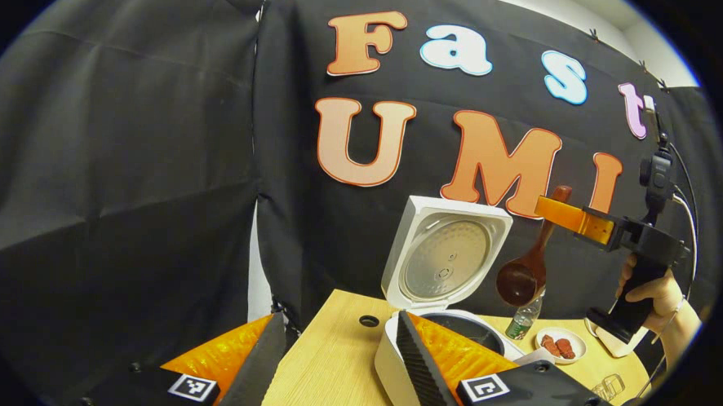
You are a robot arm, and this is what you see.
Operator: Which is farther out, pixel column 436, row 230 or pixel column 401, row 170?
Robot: Pixel column 401, row 170
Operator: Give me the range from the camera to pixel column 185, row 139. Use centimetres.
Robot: 52.9 centimeters
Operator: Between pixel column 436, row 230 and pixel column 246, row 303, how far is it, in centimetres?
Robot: 94.7 centimeters
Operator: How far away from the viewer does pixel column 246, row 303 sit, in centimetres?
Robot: 98.0 centimeters
